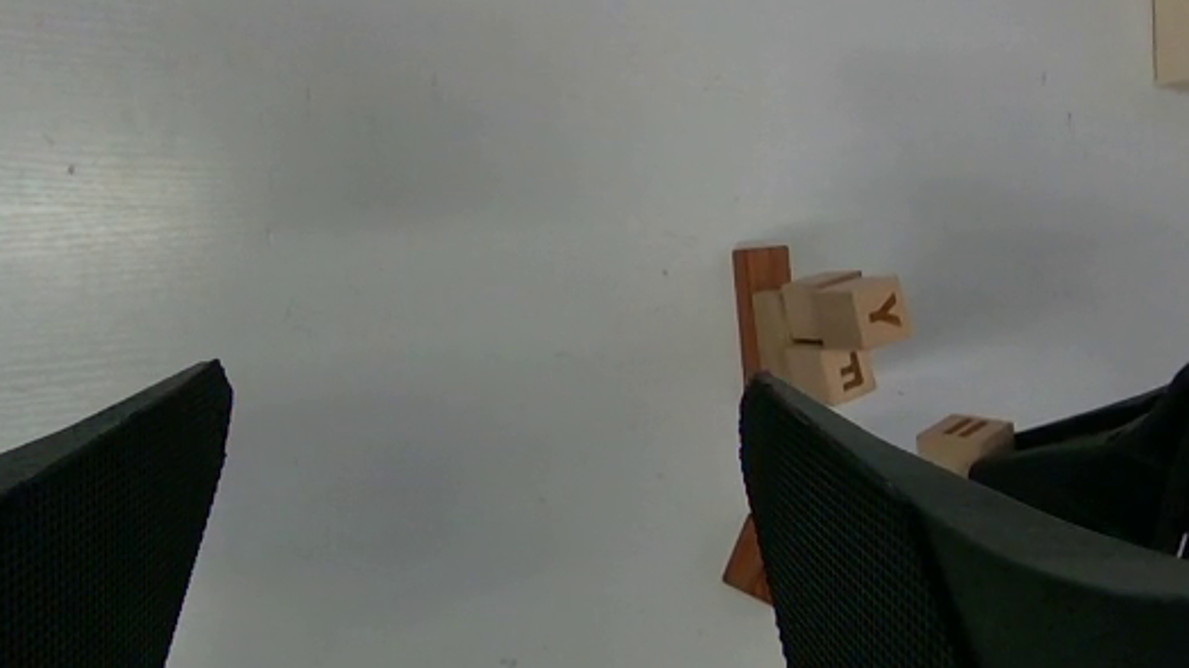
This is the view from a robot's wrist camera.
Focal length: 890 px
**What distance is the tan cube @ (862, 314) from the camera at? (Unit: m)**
0.419m

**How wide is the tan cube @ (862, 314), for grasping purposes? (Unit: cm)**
4.1cm

